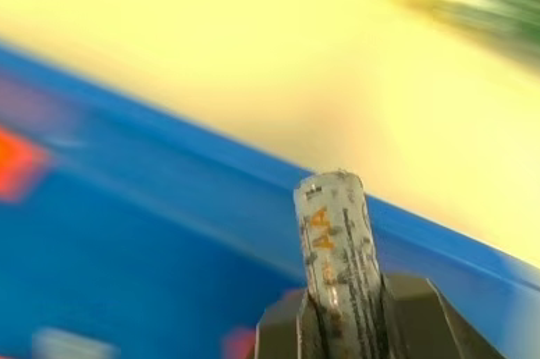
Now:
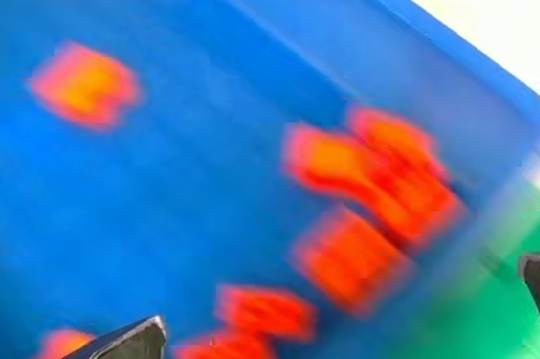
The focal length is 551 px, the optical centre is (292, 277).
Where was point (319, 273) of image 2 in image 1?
out of view
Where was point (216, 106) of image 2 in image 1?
[66, 294]
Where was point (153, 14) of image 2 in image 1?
out of view
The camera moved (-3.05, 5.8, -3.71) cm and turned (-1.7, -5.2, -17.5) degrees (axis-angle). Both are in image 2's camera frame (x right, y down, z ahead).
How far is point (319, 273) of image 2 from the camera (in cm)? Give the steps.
Same point in image 1: out of view, so can't triangulate
Estimated depth ≈ 23.5 cm
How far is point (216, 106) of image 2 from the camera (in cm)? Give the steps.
Same point in image 1: (66, 294)
Lens distortion: small
With the camera's turn undone = (66, 294) rotated by (1.7, 5.2, 17.5) degrees = (129, 218)
Shift in y = 218 − 106 = 112 px
Pixels from centre = 218 − 277 = -59 px
Depth = (focal length × move down − pixels from centre × move ahead) ÷ shift = (551 × 5.8 − (-59) × (-3.71)) ÷ 112 = (3195.8 − 218.89) ÷ 112 = 2976.91 ÷ 112 = 26.6 cm
